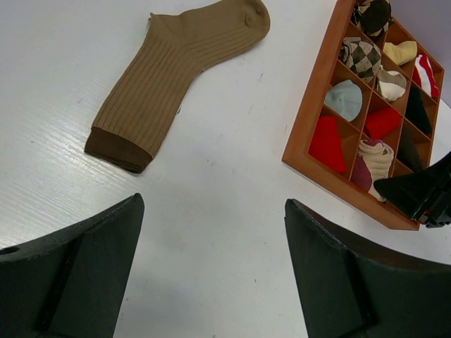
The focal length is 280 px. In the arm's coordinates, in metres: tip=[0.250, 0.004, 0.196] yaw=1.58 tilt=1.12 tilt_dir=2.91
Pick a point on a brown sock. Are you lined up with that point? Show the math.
Brown sock: pixel (185, 44)
Where the gripper would land, going straight down: (146, 212)
Offset right in the picture: about 0.033 m
Offset up in the picture: about 0.218 m
Picture right, in the arm's axes = (cos(yaw), sin(yaw)) = (cos(1.58), sin(1.58)) = (-0.009, 1.000)
Picture up, in the arm's axes = (-sin(yaw), cos(yaw)) = (-1.000, -0.009)
Move = offset right * picture right + offset up * picture up = 0.033 * (-0.009, 1.000) + 0.218 * (-1.000, -0.009) = (-0.218, 0.031) m
New position = tip + move = (0.250, 0.004) + (-0.218, 0.031) = (0.032, 0.035) m
Distance to move = sqrt((-0.218)^2 + 0.031^2) = 0.220 m
Lined up (within 0.02 m)? 0.220 >= 0.02, so no
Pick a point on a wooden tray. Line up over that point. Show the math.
Wooden tray: pixel (329, 72)
Where the gripper would land, going straight down: (146, 212)
Offset right in the picture: about 0.245 m
Offset up in the picture: about 0.213 m
Picture right, in the arm's axes = (cos(yaw), sin(yaw)) = (cos(1.58), sin(1.58)) = (-0.009, 1.000)
Picture up, in the arm's axes = (-sin(yaw), cos(yaw)) = (-1.000, -0.009)
Move = offset right * picture right + offset up * picture up = 0.245 * (-0.009, 1.000) + 0.213 * (-1.000, -0.009) = (-0.215, 0.243) m
New position = tip + move = (0.250, 0.004) + (-0.215, 0.243) = (0.035, 0.247) m
Distance to move = sqrt((-0.215)^2 + 0.243^2) = 0.324 m
Lined up before moving (within 0.02 m)? 0.324 >= 0.02, so no
